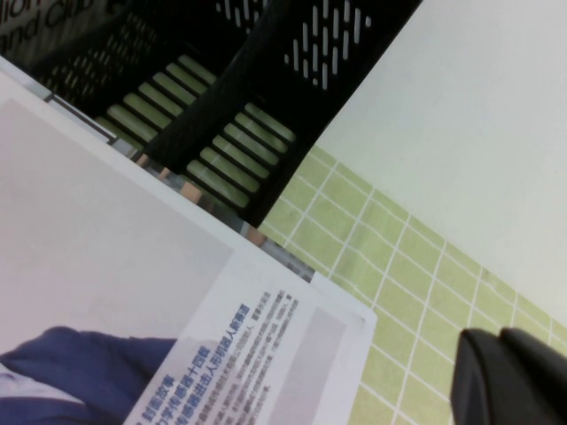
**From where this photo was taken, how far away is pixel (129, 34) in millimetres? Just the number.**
455

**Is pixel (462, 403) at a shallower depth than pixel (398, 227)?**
yep

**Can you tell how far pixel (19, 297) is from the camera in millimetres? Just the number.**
209

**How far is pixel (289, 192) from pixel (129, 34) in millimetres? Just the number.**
192

